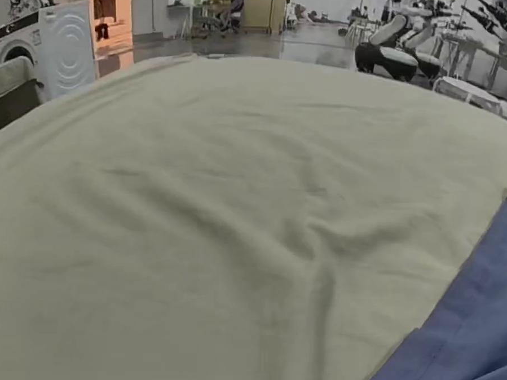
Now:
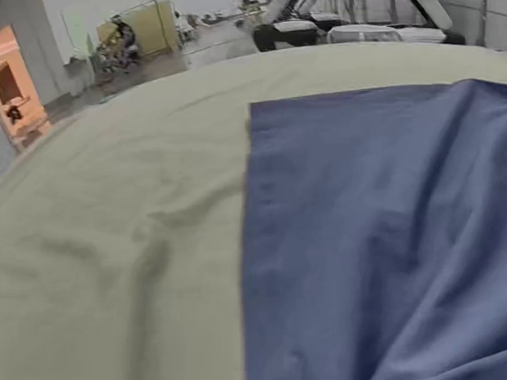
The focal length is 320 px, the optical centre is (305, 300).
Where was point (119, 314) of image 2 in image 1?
[270, 334]
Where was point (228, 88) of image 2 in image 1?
[360, 106]
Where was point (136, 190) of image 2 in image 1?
[277, 181]
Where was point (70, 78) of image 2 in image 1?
[168, 19]
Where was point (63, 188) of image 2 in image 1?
[174, 134]
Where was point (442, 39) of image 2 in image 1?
out of view
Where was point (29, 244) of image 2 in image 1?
[126, 182]
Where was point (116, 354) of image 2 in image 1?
out of view
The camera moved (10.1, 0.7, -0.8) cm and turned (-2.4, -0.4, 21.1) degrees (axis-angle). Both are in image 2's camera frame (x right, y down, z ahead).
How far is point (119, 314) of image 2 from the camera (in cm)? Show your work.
Same point in image 1: (270, 334)
Lens distortion: too large to triangulate
Depth ≈ 17.1 cm
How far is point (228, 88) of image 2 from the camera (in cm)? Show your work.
Same point in image 1: (360, 106)
Lens distortion: too large to triangulate
Depth ≈ 46.7 cm
